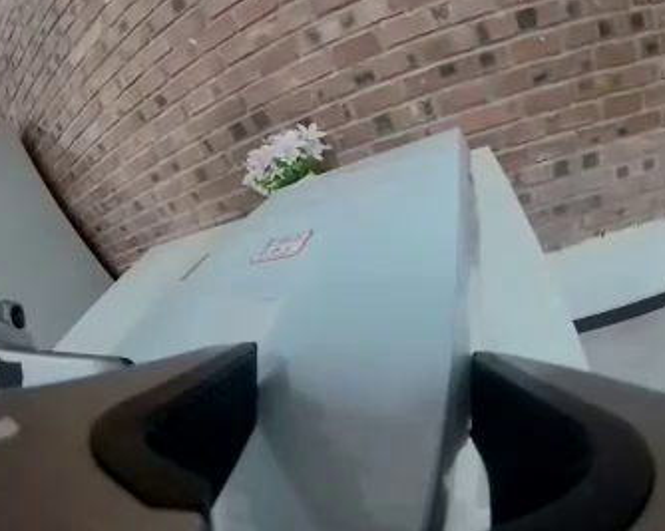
**For my depth test, please say which of the surface at (x=381, y=321) and the surface at (x=598, y=84) is the farther object.**
surface at (x=598, y=84)

**For my depth test, please say which of the surface at (x=94, y=277) and the panel at (x=359, y=299) is the farther object.**
surface at (x=94, y=277)

**For my depth test, please say which of the surface at (x=636, y=269) and the surface at (x=295, y=293) is the farther object.**
surface at (x=636, y=269)

**For my depth test, please say which of the surface at (x=542, y=229) and the surface at (x=216, y=219) is the farther object.**
surface at (x=216, y=219)

